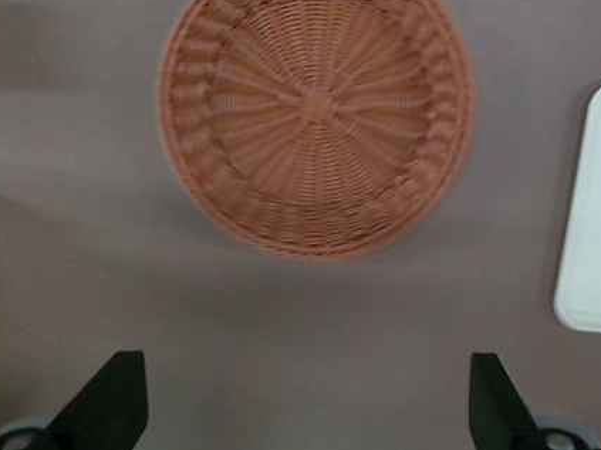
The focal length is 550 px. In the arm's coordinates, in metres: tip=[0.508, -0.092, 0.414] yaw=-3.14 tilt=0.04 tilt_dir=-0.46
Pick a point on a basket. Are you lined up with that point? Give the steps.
Basket: at (316, 98)
Spot straight below the gripper: (352, 176)
Error right in the picture: about -0.036 m
Error up in the picture: about 0.078 m
Picture right, in the arm's axes = (cos(yaw), sin(yaw)) = (cos(-3.14), sin(-3.14)) = (-1.000, -0.002)
Picture up, in the arm's axes = (-sin(yaw), cos(yaw)) = (0.002, -1.000)
Move = error right * picture right + error up * picture up = -0.036 * (-1.000, -0.002) + 0.078 * (0.002, -1.000) = (0.036, -0.078) m
New position = tip + move = (0.508, -0.092) + (0.036, -0.078) = (0.544, -0.170) m
Distance to move = sqrt(0.036^2 + (-0.078)^2) = 0.086 m
Lined up (within 0.02 m)? 0.086 >= 0.02, so no
